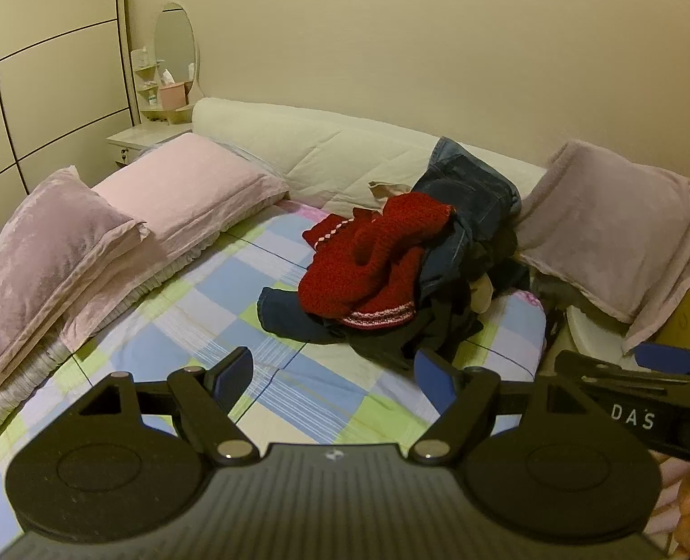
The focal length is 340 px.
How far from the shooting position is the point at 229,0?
3.105 ft

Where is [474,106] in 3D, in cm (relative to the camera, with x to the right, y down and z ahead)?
(35.7, -47.6, 80.5)

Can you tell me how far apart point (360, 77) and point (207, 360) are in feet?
2.961

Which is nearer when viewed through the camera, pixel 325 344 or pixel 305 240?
pixel 325 344

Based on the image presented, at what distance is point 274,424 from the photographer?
535 mm

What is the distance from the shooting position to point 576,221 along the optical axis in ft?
1.982

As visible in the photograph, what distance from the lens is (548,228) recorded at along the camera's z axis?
662 mm

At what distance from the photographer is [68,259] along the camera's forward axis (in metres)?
0.558

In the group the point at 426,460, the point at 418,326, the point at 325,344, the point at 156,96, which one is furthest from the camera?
the point at 156,96

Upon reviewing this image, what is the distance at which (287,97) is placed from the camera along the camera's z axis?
1.098 meters

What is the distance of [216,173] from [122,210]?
0.277 m

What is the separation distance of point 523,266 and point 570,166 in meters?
0.271

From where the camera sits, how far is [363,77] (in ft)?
3.026

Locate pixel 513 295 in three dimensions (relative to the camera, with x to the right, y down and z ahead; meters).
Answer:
(0.403, 0.039, 0.748)

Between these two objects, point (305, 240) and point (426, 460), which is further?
point (305, 240)

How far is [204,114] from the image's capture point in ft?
3.841

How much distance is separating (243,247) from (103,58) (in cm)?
161.3

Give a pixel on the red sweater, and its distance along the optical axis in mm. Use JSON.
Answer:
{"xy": [368, 262], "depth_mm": 564}
